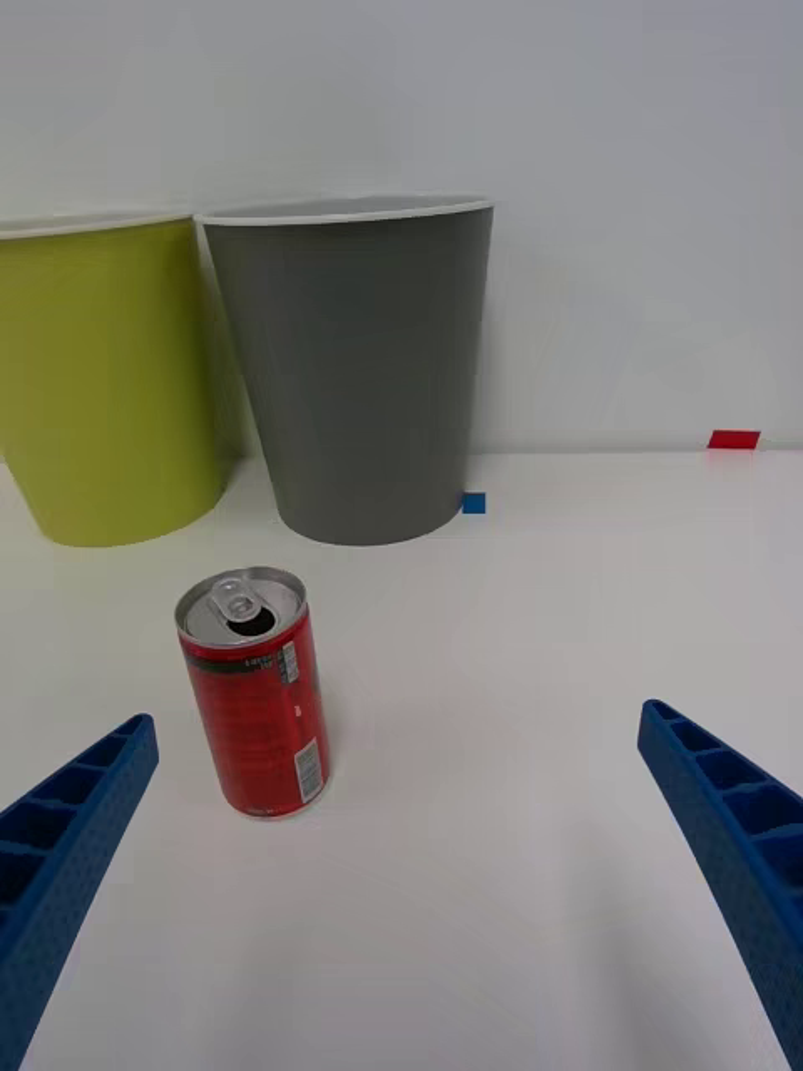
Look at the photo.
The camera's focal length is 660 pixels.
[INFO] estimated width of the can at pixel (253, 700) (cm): 5.0
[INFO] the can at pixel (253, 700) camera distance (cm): 25.4
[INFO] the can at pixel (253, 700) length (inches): 4.3
